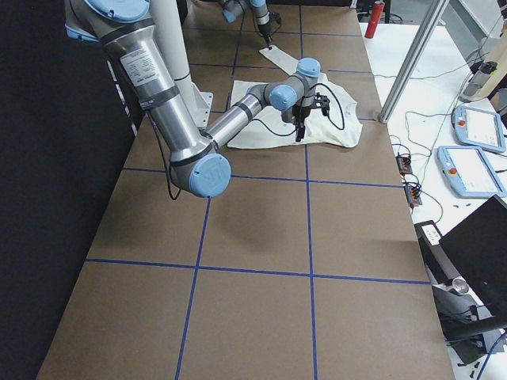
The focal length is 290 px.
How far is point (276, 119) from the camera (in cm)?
144.6
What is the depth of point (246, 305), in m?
0.950
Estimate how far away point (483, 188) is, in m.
1.320
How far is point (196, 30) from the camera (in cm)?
194.6
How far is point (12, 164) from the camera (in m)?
0.746
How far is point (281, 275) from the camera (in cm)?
100.3
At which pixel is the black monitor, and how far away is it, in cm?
(478, 245), 86.2 cm
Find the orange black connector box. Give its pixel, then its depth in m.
(403, 162), 1.381 m
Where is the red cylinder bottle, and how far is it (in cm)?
(376, 12), 195.1 cm
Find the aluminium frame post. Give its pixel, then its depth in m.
(431, 19), 1.035 m
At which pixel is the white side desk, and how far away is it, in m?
(419, 116), 1.619 m
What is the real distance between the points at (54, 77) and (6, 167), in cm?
31.0
